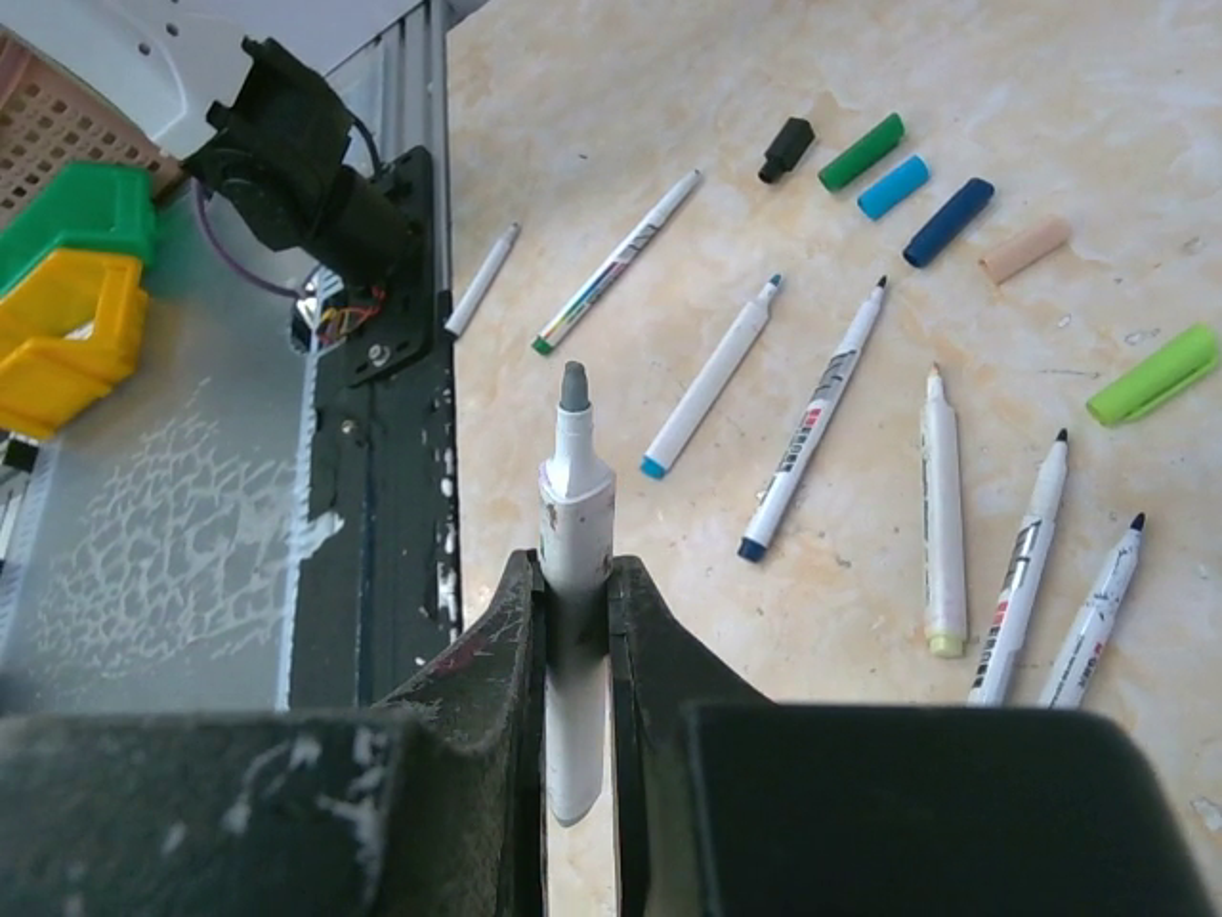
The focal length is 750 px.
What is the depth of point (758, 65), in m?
0.417
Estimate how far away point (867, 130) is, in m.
0.360
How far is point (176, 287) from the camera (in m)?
0.701
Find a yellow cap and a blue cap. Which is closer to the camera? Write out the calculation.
Yellow cap: pixel (948, 648), depth ≈ 25.2 cm
Blue cap: pixel (909, 172), depth ≈ 32.8 cm
Compare the depths: 25.2 < 32.8
Closer to the camera: yellow cap
